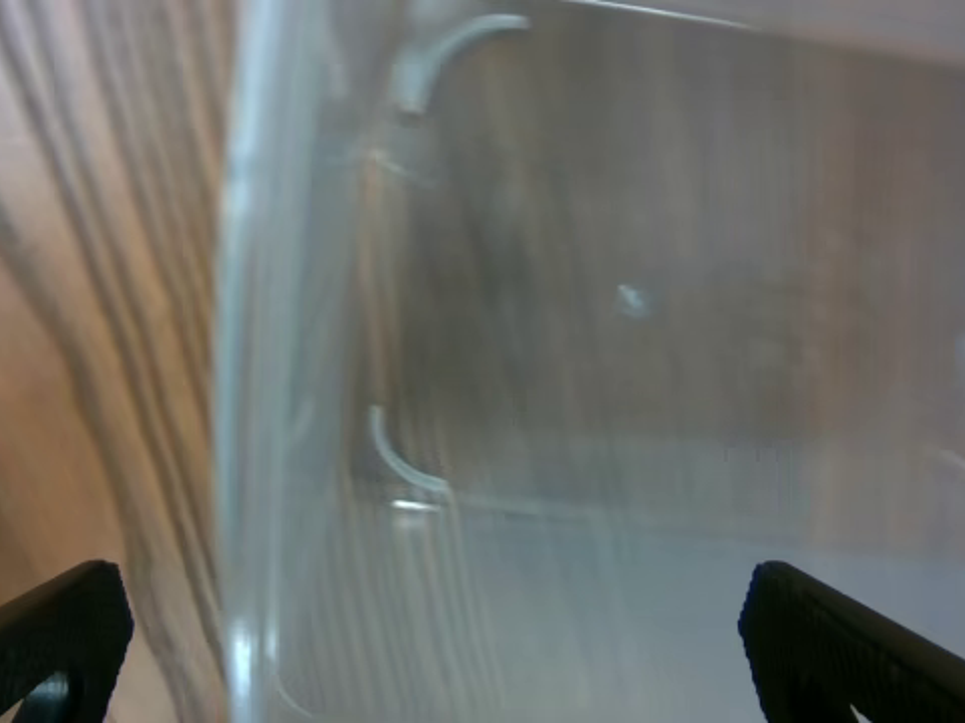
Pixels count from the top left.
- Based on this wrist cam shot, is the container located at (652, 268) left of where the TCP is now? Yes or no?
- No.
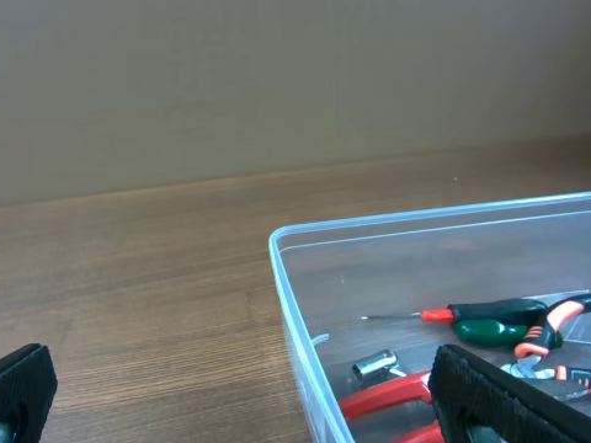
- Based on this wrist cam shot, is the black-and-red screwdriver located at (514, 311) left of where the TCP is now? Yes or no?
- No.
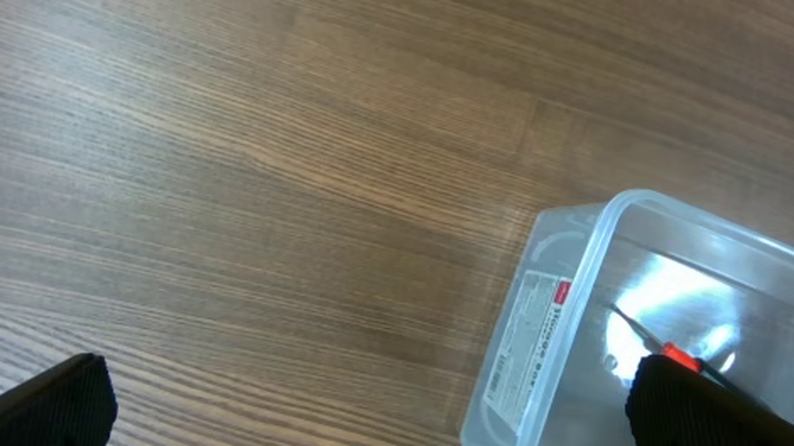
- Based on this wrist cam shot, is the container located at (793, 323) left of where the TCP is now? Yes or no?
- No.
